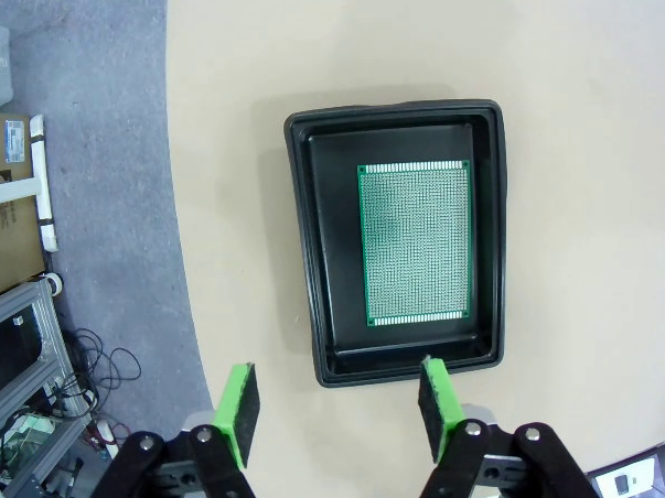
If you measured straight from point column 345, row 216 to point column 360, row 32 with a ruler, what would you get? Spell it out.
Thirteen centimetres
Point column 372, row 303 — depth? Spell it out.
Twenty-nine centimetres
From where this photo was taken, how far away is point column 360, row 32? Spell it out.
Twenty-five centimetres
